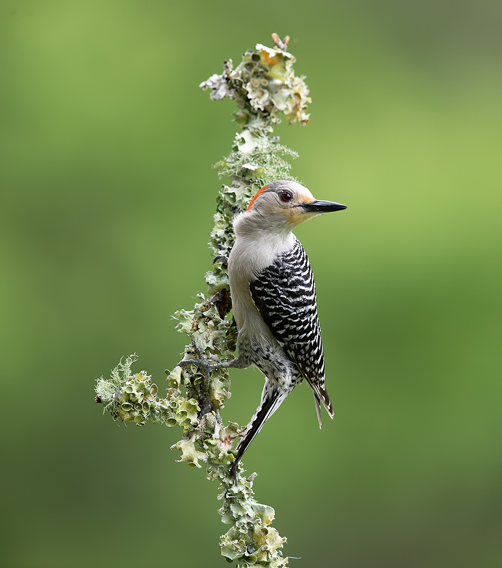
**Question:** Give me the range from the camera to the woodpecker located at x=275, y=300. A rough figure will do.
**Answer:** 55 cm

